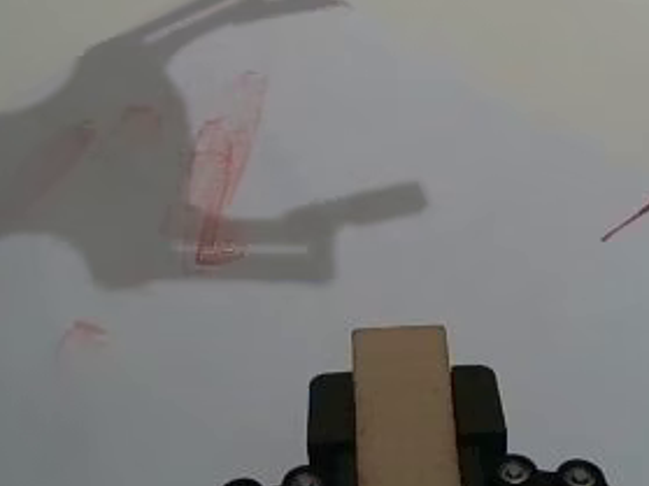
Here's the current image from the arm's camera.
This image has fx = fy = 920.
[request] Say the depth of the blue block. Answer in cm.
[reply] not in view
